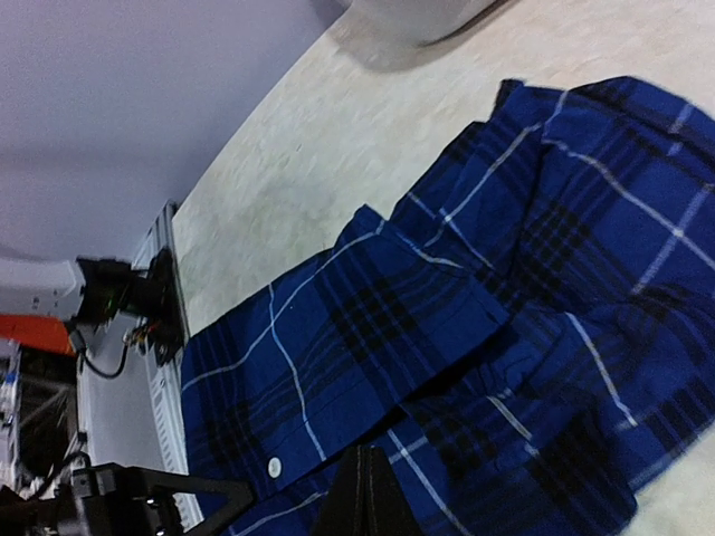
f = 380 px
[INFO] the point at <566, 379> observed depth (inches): 6.7
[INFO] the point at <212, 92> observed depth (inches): 21.4
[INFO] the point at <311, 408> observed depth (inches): 8.1
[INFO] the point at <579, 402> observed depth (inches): 6.4
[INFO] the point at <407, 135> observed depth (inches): 13.2
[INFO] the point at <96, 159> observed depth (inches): 20.4
